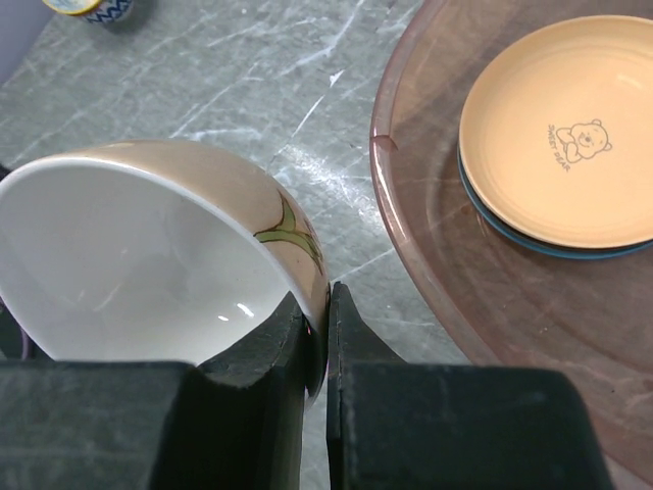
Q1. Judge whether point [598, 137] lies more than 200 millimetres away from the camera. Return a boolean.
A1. true

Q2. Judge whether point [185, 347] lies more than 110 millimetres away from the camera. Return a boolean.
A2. true

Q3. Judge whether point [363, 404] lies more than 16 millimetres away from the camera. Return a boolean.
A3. true

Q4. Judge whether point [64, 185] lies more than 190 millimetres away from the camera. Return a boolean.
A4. false

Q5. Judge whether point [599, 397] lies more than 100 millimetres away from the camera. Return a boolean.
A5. true

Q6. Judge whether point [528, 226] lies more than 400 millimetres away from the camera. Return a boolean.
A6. false

